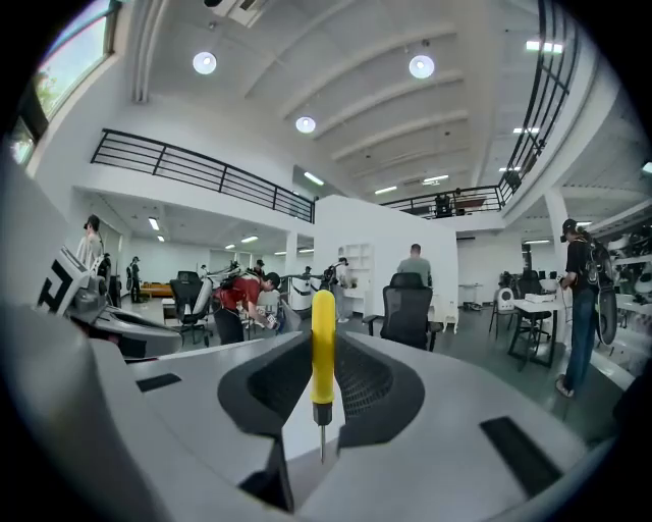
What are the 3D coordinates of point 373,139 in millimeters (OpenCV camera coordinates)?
(1572, -4059, 4325)

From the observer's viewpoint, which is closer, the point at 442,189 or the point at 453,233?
the point at 453,233

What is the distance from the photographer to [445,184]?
5340mm

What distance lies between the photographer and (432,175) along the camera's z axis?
17.109 ft

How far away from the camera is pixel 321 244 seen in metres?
4.425

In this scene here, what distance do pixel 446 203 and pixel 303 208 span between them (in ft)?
14.634

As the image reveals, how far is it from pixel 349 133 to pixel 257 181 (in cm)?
353.2

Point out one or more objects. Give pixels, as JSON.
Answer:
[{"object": "screwdriver", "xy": [322, 351]}]

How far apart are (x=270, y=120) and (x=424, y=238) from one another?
5276mm

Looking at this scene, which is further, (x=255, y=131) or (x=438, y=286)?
(x=255, y=131)

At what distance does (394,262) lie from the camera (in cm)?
313.4

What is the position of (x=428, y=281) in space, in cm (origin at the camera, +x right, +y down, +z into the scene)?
(181.1, 41.3, 244.3)

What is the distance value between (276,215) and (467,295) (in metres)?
5.918

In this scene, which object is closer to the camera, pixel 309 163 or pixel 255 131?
pixel 255 131

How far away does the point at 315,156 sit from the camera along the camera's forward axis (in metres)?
4.917

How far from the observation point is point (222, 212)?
2771 millimetres

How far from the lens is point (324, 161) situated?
17.226ft

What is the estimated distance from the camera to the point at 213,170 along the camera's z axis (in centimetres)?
267.5
